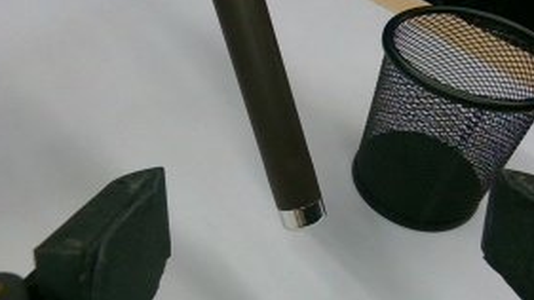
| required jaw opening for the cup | 81 mm |
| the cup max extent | 126 mm |
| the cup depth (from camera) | 237 mm |
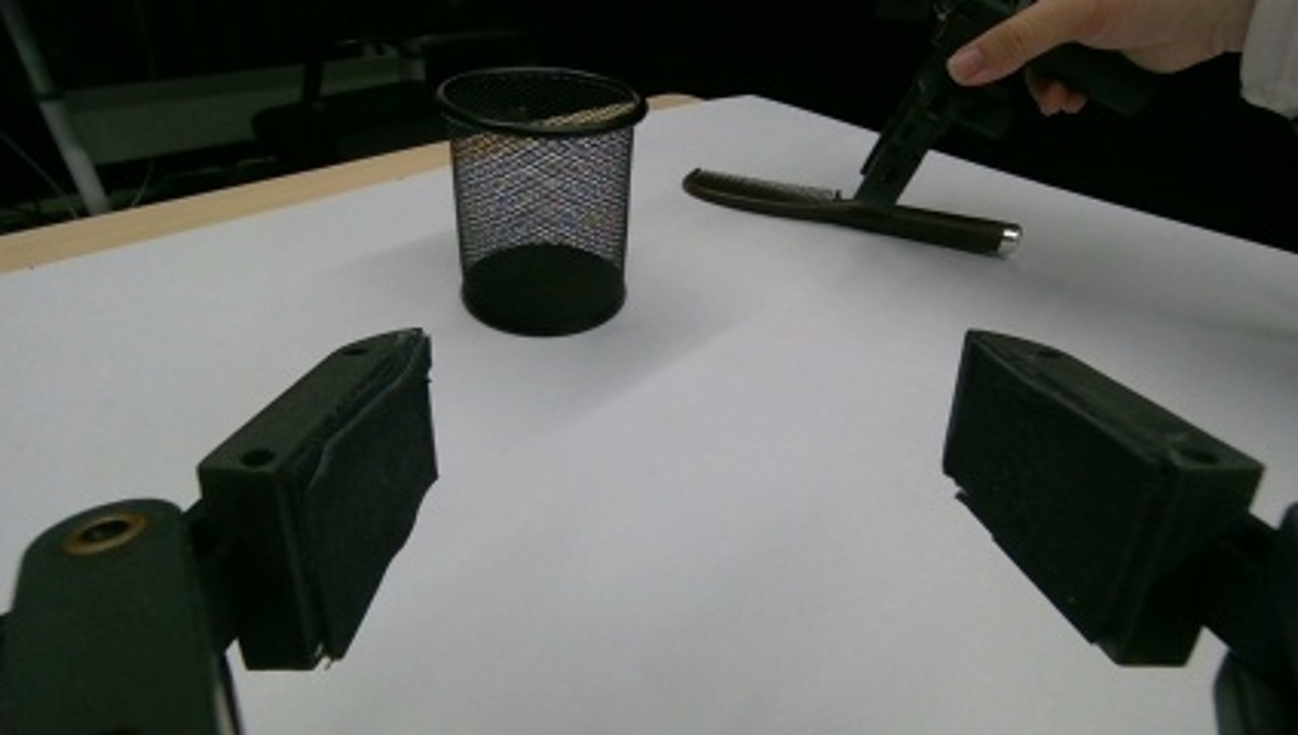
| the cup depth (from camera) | 266 mm |
